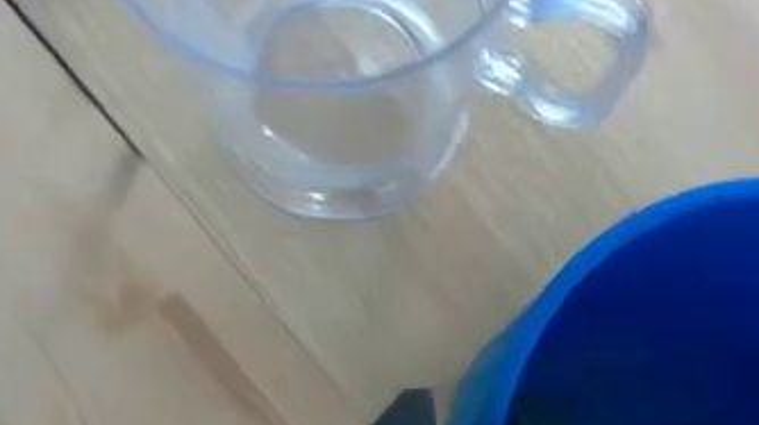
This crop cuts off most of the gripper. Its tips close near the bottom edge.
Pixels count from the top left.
How far are the tips of the gripper jaws from the handle at x=516, y=71 in centimeters? Digits only.
12.2
